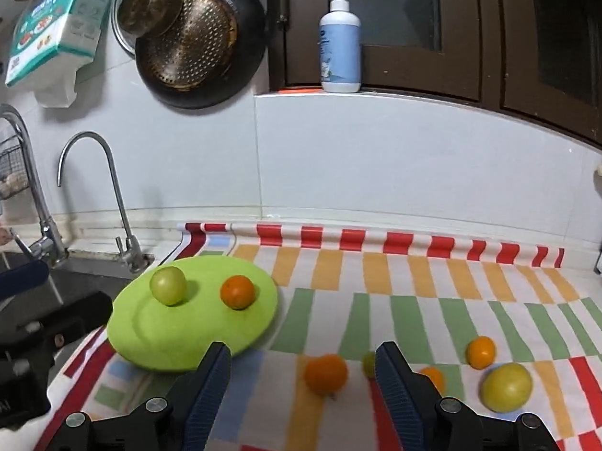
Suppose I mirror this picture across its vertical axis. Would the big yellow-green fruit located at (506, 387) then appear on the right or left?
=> left
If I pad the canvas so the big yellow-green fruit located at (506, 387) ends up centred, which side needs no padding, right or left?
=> left
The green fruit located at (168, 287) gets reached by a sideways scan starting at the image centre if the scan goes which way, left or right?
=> left
